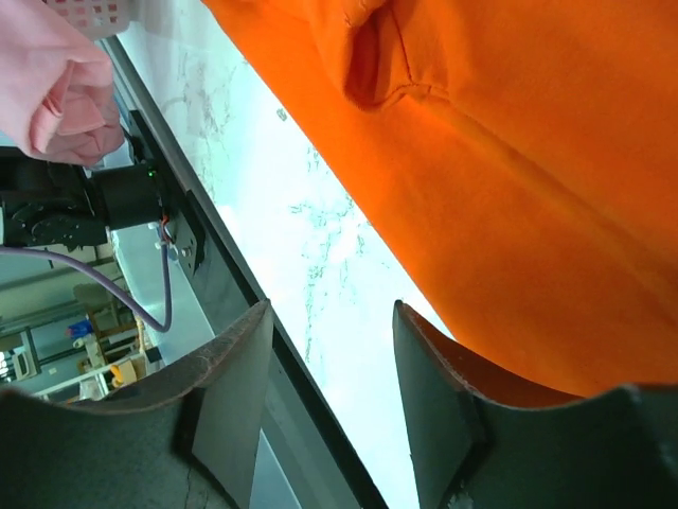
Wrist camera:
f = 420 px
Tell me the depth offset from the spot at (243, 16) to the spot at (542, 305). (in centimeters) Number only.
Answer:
-8.8
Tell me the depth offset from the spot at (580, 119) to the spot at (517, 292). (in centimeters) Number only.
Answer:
3.6
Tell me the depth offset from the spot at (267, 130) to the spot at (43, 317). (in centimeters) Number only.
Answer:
387.1
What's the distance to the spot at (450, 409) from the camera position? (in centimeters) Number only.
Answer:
7.8
